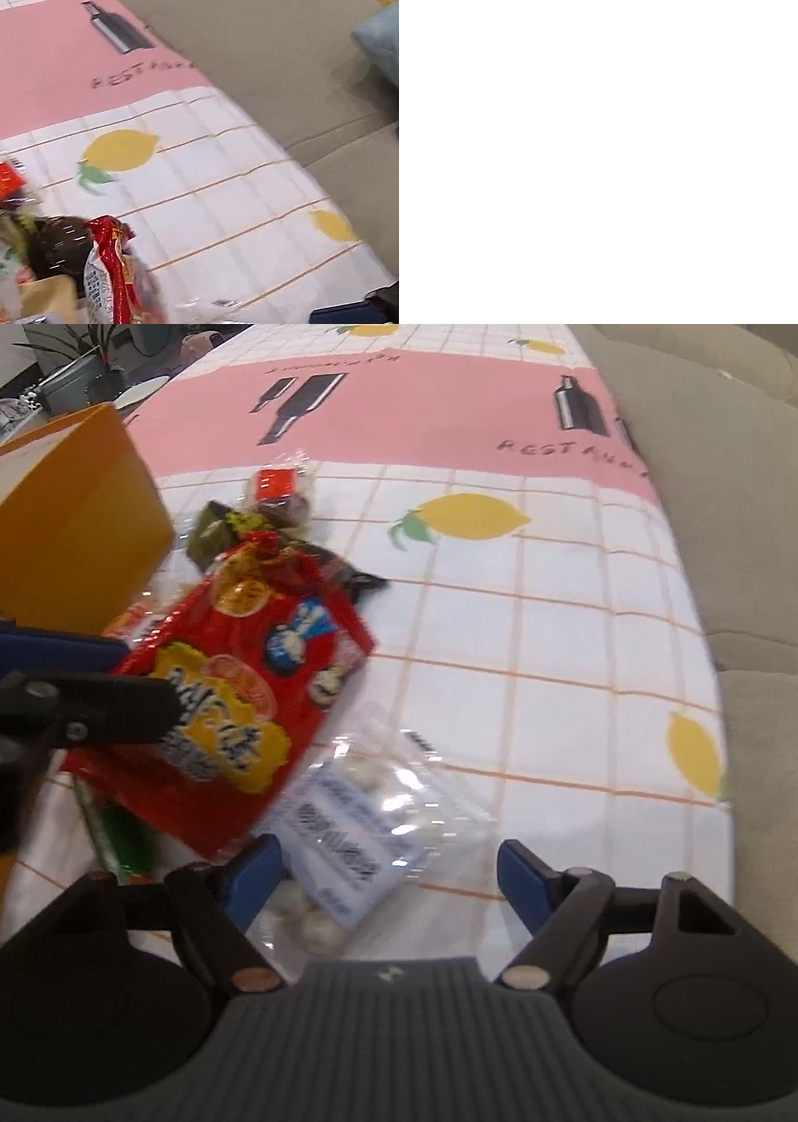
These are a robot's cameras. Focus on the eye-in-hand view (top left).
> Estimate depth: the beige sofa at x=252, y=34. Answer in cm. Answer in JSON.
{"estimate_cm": 55.0}
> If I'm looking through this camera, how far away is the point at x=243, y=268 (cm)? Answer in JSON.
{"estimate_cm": 27.6}
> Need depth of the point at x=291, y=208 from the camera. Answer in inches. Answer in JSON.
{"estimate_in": 12.8}
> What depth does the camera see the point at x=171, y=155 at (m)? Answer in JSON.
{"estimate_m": 0.342}
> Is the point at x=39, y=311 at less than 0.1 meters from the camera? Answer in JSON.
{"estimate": false}
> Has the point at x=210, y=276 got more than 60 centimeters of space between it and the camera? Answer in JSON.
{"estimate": false}
